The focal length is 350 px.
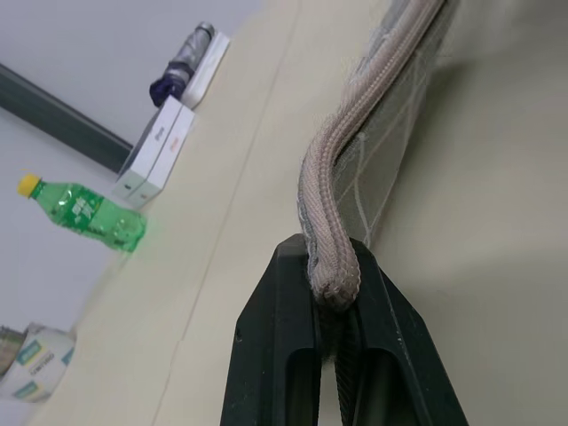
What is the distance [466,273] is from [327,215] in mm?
75

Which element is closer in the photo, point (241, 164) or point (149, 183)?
point (241, 164)

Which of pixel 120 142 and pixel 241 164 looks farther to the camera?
pixel 120 142

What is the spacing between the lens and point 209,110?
55.2 cm

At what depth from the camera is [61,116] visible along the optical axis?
2.648 feet

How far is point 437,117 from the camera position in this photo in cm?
17.0

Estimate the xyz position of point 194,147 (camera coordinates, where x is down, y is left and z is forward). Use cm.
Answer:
(-10.0, 12.9, 50.7)

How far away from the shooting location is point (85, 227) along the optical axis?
1.463ft

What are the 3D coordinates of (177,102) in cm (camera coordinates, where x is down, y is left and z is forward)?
(-19.5, 18.2, 59.7)

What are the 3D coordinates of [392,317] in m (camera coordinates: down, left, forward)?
(0.018, -0.020, 0.063)

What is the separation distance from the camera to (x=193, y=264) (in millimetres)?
313

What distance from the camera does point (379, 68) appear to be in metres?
0.094

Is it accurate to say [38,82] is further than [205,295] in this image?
Yes

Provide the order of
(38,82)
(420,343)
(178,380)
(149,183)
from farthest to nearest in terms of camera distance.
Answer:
(38,82) → (149,183) → (178,380) → (420,343)

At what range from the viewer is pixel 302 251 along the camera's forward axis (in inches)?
2.97

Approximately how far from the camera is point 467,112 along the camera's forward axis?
157 mm

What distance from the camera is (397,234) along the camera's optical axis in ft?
0.492

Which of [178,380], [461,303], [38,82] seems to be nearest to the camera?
[461,303]

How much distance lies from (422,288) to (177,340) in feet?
0.666

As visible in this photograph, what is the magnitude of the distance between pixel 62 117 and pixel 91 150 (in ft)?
0.308

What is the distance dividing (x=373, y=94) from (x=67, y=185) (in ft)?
1.532

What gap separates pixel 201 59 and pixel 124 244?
393mm
